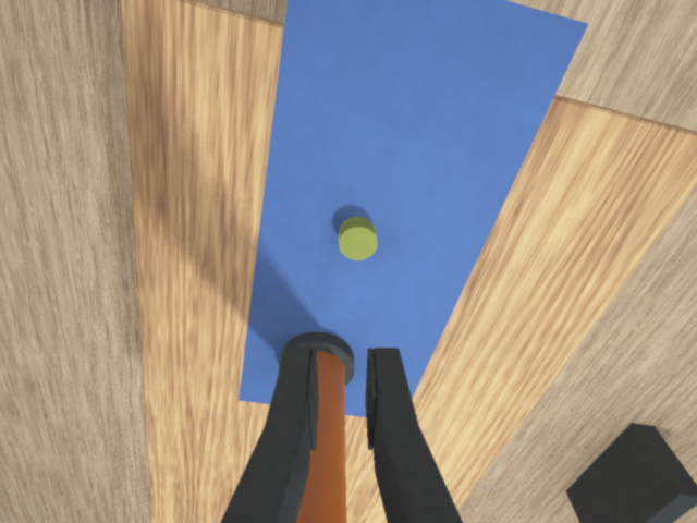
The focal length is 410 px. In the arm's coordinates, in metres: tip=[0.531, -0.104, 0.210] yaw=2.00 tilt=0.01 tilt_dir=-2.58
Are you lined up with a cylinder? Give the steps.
Cylinder: at (357, 239)
Where the gripper would land: (343, 135)
Gap right in the image ≈ 0.014 m
Gap up in the image ≈ -0.090 m
Image right, in the arm's axes = (cos(yaw), sin(yaw)) = (cos(2.00), sin(2.00)) = (-0.416, 0.909)
Image up, in the arm's axes = (-sin(yaw), cos(yaw)) = (-0.909, -0.416)
Move = gap right * image right + gap up * image up = 0.014 * (-0.416, 0.909) + (-0.090) * (-0.909, -0.416) = (0.076, 0.050) m
New position = tip + move = (0.531, -0.104) + (0.076, 0.050) = (0.607, -0.054) m
Length of the move = sqrt(0.076^2 + 0.050^2) = 0.091 m
Lined up (within 0.02 m)? 0.091 >= 0.02, so no
